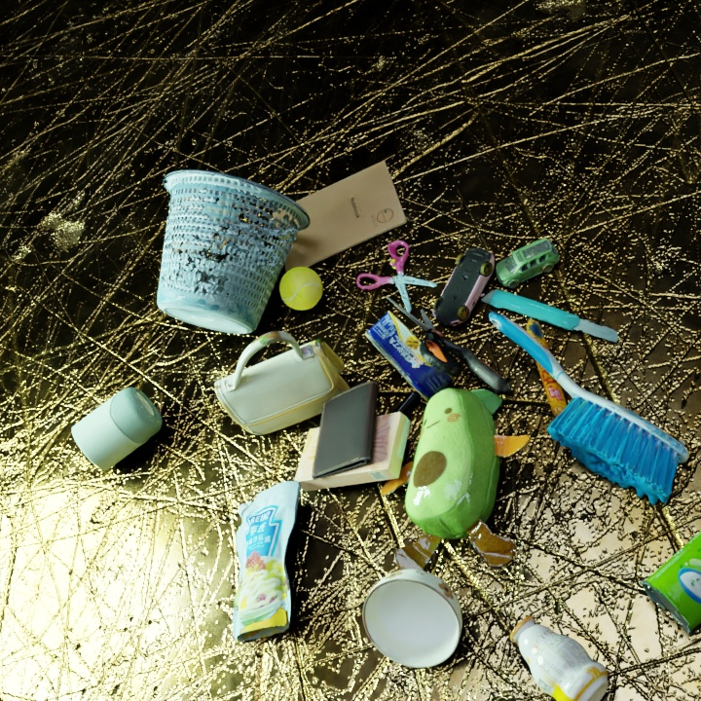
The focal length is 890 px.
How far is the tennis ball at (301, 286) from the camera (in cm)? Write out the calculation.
Edges: (278, 288), (323, 288)
Physical span across the line of sight ≈ 6.8 cm
Span in the image = 323 - 278 = 45 px
Distance from the camera = focal length × physical span / span in the image = 890 × 6.8 / 45 = 134.5 cm
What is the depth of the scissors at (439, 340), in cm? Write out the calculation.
Edges: (386, 296), (503, 394)
Physical span across the line of sight ≈ 20.0 cm
Span in the image = √((503 - 386)² + (394 - 296)²) = 153 px
Distance from the camera = focal length × physical span / span in the image = 890 × 20.0 / 153 = 116.3 cm
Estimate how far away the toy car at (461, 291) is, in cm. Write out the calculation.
Edges: (484, 249), (445, 326)
Physical span across the line of sight ≈ 12.2 cm
Span in the image = √((484 - 445)² + (326 - 249)²) = 86 px
Distance from the camera = focal length × physical span / span in the image = 890 × 12.2 / 86 = 126.3 cm
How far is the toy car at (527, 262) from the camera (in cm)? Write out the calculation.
Edges: (496, 276), (556, 249)
Physical span across the line of sight ≈ 9.2 cm
Span in the image = √((556 - 496)² + (276 - 249)²) = 66 px
Distance from the camera = focal length × physical span / span in the image = 890 × 9.2 / 66 = 124.1 cm
